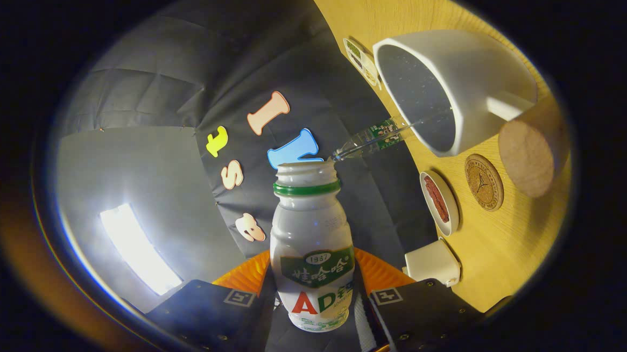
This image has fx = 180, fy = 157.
Depth order question: does the small white bottle at pixel 311,246 come after the white box at pixel 432,263 going away from the camera?
nope
So how far away from us is the small card at pixel 363,60 in this picture? I need it in cm.
It's 34 centimetres away.
How far is the small white dish at pixel 441,204 from me, looking through this camera? I need it in cm.
Somewhere near 29 centimetres.
Depth of the surface at 311,243 from the viewer? I need it in cm.
9 centimetres from the camera.
Along the optical axis, what's the offset from the surface at 423,149 to the surface at 187,131? I need it in cm.
by 83 centimetres
What depth does the camera see the surface at 240,169 at? I need it in cm.
Close to 106 centimetres.
Tell me the distance between the white box at pixel 432,263 and the surface at 240,169. I need it in cm.
About 111 centimetres apart.
Taking depth into account, what's the distance between the surface at 423,149 and the small card at pixel 363,60? I need it in cm.
Looks like 29 centimetres.
